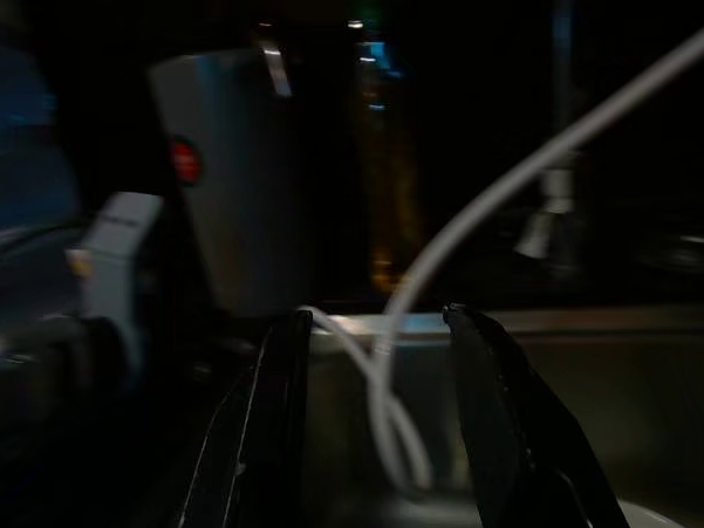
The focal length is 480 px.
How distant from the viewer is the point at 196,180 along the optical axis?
0.41 m

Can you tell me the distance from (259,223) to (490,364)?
14.26 inches

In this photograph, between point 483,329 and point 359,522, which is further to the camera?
point 359,522

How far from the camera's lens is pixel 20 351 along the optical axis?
0.24 metres

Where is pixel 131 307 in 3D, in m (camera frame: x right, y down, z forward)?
(-0.134, 0.026, 0.287)

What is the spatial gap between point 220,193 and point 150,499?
24.2 cm

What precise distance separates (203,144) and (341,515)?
1.186 feet

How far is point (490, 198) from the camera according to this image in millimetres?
321

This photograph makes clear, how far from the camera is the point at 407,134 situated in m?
0.42

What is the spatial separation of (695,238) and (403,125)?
28.0cm

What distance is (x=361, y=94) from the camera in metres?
0.42

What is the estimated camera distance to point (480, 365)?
8.7 cm

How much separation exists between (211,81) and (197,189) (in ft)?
0.31

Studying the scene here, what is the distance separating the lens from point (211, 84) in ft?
1.25

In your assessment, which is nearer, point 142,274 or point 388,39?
point 142,274

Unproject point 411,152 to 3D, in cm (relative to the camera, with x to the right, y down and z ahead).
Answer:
(5.4, -10.2, 43.3)

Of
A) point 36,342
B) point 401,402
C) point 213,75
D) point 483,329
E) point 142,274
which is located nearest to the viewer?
point 483,329

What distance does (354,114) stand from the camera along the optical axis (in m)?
0.42

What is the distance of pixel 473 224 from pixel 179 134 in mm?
259

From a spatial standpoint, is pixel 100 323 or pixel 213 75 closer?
pixel 100 323

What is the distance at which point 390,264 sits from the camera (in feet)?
1.53

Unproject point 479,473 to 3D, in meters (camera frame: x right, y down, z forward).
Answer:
(0.022, 0.037, 0.084)

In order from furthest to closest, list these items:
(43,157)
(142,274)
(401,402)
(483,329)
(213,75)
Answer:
(43,157), (401,402), (213,75), (142,274), (483,329)
